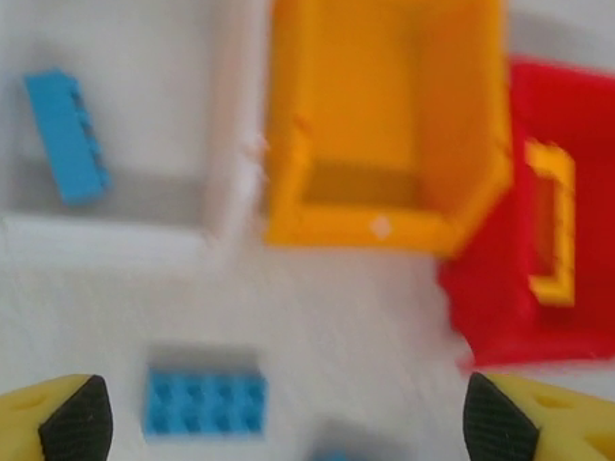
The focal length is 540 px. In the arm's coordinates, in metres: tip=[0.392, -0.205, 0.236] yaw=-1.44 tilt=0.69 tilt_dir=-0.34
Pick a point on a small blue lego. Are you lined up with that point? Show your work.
Small blue lego: pixel (63, 118)
Where the gripper would land, going straight down: (147, 323)
Error right in the picture: about -0.047 m
Error up in the picture: about 0.101 m
Picture right, in the arm's axes = (cos(yaw), sin(yaw)) = (cos(-1.44), sin(-1.44)) = (0.130, -0.991)
Picture up, in the arm's axes = (-sin(yaw), cos(yaw)) = (0.991, 0.130)
Move = error right * picture right + error up * picture up = -0.047 * (0.130, -0.991) + 0.101 * (0.991, 0.130) = (0.094, 0.060) m
New position = tip + move = (0.392, -0.205) + (0.094, 0.060) = (0.486, -0.145) m
Distance to move = sqrt(0.094^2 + 0.060^2) = 0.112 m
Lined up (within 0.02 m)? 0.112 >= 0.02, so no
